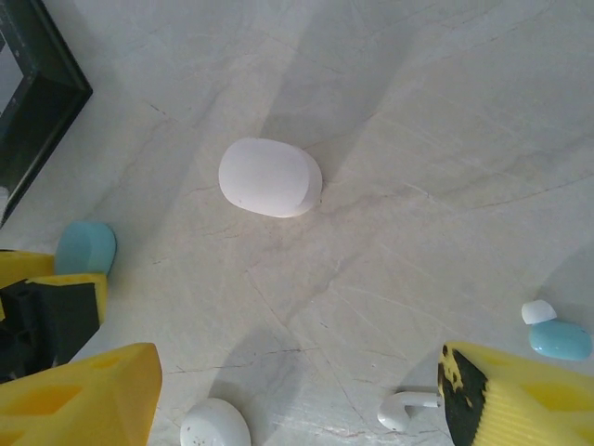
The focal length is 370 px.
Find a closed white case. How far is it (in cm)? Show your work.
Position in the image: (270, 177)
Endpoints: (219, 166), (321, 189)
Apparent size = √((321 - 219)² + (189 - 166)²) = 105 px
Real size ≈ 6.1 cm
Distance = focal length · real size / apparent size = 370 · 6.1 / 105 = 21.5 cm
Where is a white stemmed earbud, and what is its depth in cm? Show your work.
Position in the image: (400, 408)
Endpoints: (382, 424), (426, 392)
Apparent size = √((426 - 382)² + (424 - 392)²) = 54 px
Real size ≈ 2.7 cm
Distance = focal length · real size / apparent size = 370 · 2.7 / 54 = 18.5 cm
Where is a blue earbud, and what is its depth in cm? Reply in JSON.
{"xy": [560, 339], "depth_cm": 14.8}
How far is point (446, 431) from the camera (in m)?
0.179
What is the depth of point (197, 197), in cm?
25.2
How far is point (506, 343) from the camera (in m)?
0.167
